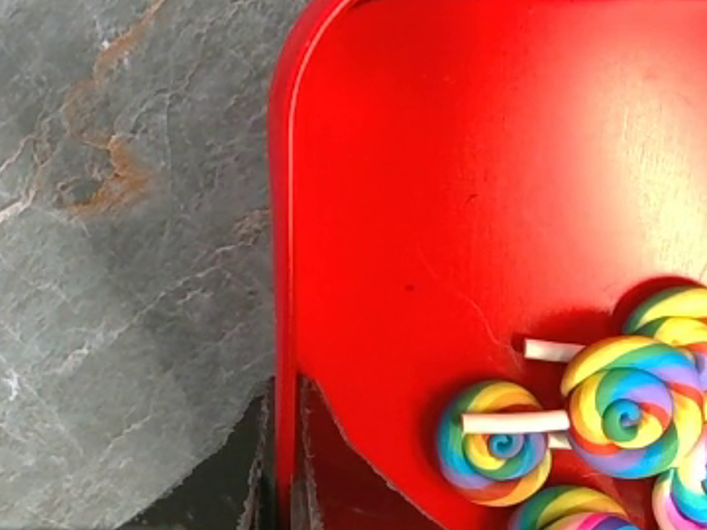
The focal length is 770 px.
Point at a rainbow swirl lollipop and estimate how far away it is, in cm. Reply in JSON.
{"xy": [491, 468], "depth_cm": 14.8}
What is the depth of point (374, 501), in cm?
8.8
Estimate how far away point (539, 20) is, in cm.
13.3
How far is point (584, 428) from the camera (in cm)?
14.1
